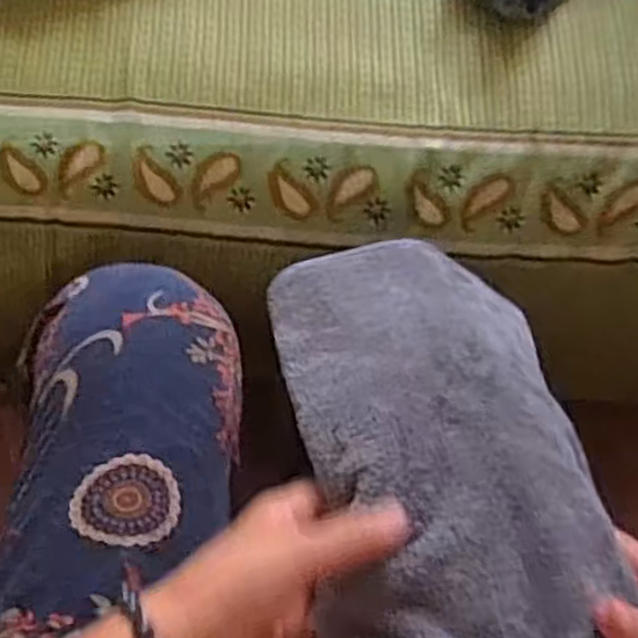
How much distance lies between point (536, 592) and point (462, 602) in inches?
1.55

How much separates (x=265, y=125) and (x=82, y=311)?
0.194 meters

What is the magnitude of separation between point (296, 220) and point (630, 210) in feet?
0.783

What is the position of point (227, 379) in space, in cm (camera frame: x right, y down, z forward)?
(-5.9, 3.7, 48.5)

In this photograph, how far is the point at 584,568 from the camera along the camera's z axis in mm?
445

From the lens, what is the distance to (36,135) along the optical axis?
532 mm

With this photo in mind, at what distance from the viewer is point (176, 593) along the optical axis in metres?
0.374

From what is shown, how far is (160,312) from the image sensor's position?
0.463m

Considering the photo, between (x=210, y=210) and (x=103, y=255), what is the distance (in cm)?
8.8

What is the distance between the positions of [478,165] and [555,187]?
0.057 meters

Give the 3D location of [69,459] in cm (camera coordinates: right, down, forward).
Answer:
(-14.3, 8.0, 43.4)

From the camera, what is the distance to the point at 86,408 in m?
0.441

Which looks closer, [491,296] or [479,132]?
[491,296]

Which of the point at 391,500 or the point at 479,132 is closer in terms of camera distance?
the point at 391,500

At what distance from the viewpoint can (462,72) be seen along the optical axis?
0.620m

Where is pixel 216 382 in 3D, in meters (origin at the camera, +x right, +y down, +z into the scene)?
(-0.064, 0.038, 0.475)

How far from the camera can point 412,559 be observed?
425mm

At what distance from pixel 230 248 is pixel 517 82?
244 mm

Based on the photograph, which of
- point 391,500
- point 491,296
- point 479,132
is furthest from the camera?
point 479,132

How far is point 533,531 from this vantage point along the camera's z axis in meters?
0.445

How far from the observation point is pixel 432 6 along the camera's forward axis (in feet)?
2.063

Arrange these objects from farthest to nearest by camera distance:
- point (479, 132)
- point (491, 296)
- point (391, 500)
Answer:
1. point (479, 132)
2. point (491, 296)
3. point (391, 500)
